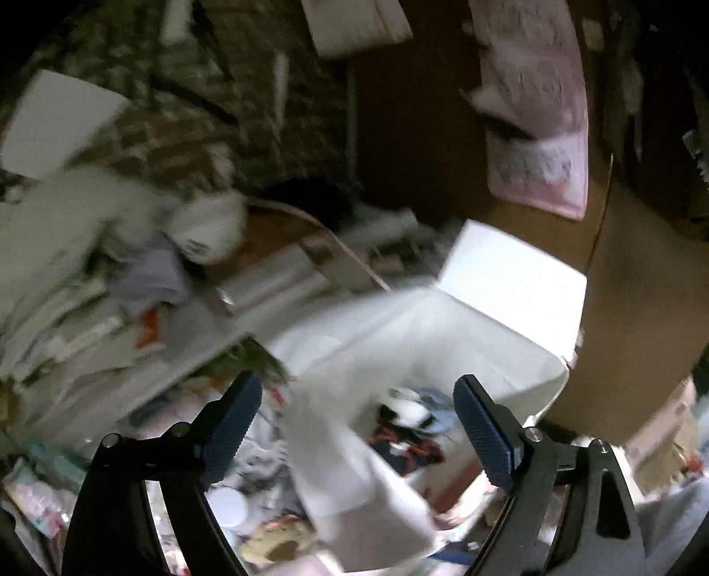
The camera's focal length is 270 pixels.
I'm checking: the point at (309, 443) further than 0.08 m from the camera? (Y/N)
Y

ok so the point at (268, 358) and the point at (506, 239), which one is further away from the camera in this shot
The point at (268, 358)

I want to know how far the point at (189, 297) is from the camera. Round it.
Approx. 0.31 m

